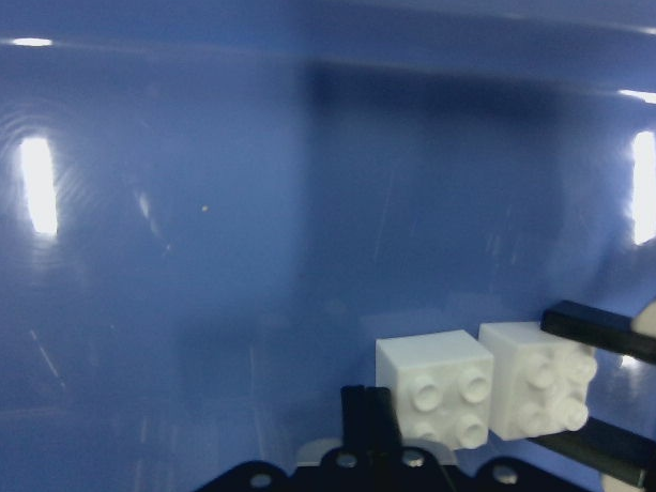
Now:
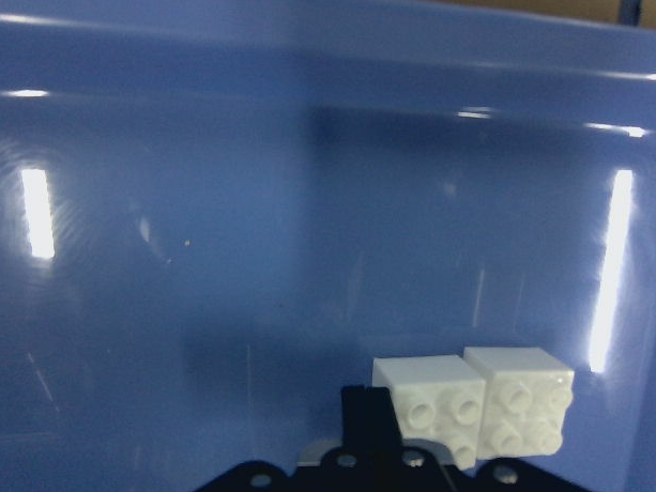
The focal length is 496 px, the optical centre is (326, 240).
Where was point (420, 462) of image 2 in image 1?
on the gripper
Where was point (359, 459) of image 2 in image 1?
on the gripper
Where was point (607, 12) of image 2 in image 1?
out of view
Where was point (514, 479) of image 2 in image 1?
on the gripper
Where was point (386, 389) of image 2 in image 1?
on the gripper
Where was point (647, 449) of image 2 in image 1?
out of view
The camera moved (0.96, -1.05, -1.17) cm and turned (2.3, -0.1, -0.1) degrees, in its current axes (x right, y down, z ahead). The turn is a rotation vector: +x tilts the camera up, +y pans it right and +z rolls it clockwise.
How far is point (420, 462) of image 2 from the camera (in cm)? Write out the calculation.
Same point in image 1: it moves with the camera, so can't triangulate
Depth by eye ≈ 11.1 cm
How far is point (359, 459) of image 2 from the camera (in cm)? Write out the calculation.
Same point in image 1: it moves with the camera, so can't triangulate
Depth by eye ≈ 11.4 cm
